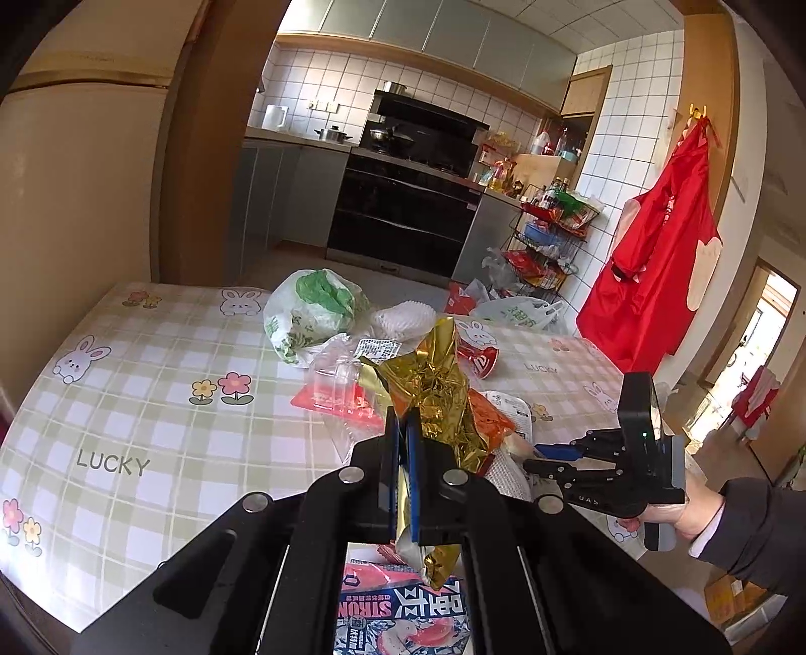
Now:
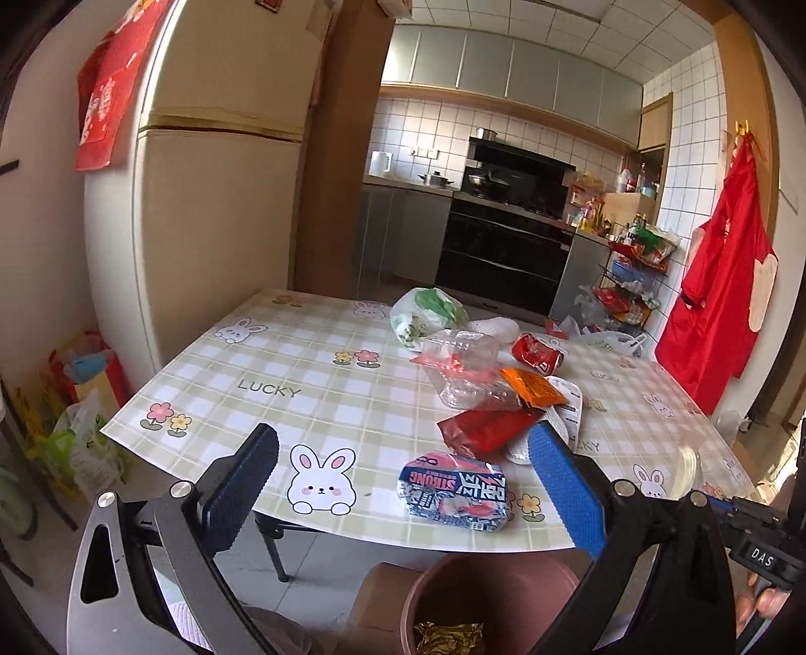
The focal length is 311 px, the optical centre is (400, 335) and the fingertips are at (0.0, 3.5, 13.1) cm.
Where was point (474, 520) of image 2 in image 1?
[429, 652]
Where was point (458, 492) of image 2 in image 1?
[398, 616]
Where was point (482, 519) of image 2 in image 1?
[440, 649]
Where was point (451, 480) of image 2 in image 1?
[384, 601]
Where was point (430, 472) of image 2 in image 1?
[352, 597]
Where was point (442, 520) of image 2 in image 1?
out of view
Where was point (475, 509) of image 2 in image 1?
[427, 635]
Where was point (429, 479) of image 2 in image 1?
[354, 607]
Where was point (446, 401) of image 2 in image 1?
[344, 457]
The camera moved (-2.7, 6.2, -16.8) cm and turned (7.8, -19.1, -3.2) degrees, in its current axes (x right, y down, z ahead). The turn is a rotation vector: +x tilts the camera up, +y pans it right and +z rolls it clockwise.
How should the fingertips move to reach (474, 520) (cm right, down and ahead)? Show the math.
Match in image 1: (429, 652)
Lens distortion: too large to triangulate
Depth ≈ 25.3 cm
Right of the camera ≈ 7.0 cm
Down from the camera ≈ 17.7 cm
From the fingertips = (right, down, depth) − fingertips = (7.0, 17.7, 25.3) − (0.0, 3.5, 13.1) = (7.0, 14.2, 12.2) cm
Is that point where the fingertips would close? no
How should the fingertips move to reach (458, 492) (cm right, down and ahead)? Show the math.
Match in image 1: (398, 616)
Lens distortion: too large to triangulate
Depth ≈ 28.8 cm
Right of the camera ≈ 6.0 cm
Down from the camera ≈ 16.3 cm
From the fingertips = (right, down, depth) − fingertips = (6.0, 16.3, 28.8) − (0.0, 3.5, 13.1) = (6.0, 12.8, 15.7) cm
Is that point where the fingertips would close? no
